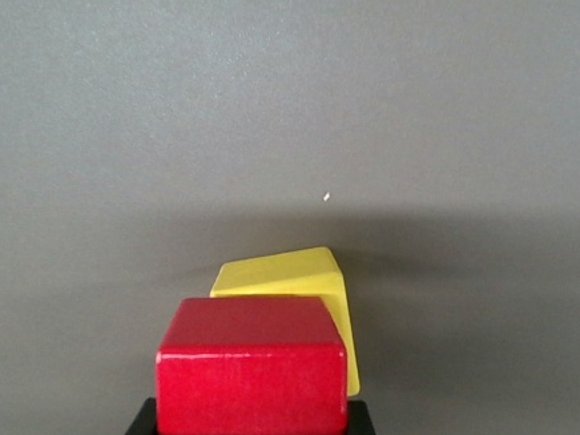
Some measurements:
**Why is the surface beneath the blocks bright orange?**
The surface isn't orange; it's grey.

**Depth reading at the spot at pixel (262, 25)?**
22.2 cm from the camera.

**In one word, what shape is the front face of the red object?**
Rectangular

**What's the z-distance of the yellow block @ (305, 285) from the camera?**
The depth is 18.9 cm.

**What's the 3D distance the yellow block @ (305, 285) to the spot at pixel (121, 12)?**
Close to 13.9 cm.

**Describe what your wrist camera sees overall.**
A red block is at the bottom of the view, between the dark tips of your gripper, and it partly hides a yellow block behind it. Both are seen against a plain grey surface with a soft shadow and a tiny white speck on it.

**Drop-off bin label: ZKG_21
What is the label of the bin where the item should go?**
ZKG_21

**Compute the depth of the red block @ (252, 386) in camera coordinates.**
About 13.2 cm from the camera.

